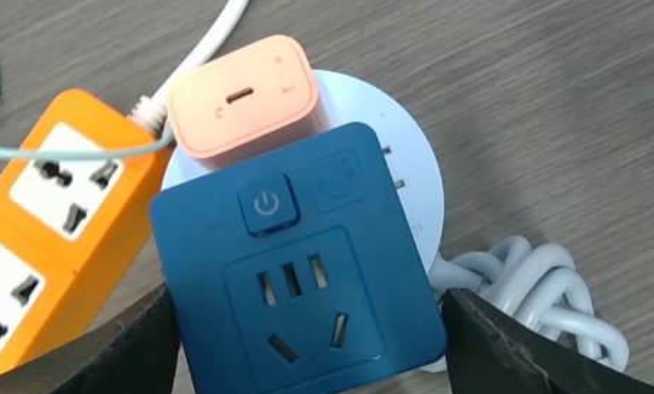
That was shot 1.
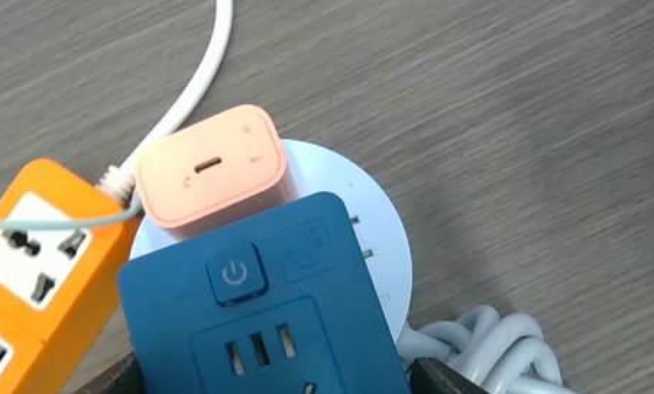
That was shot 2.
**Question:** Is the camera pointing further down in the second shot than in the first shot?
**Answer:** no

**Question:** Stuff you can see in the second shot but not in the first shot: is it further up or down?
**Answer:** up

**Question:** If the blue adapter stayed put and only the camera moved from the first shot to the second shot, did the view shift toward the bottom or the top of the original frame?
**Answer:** the top

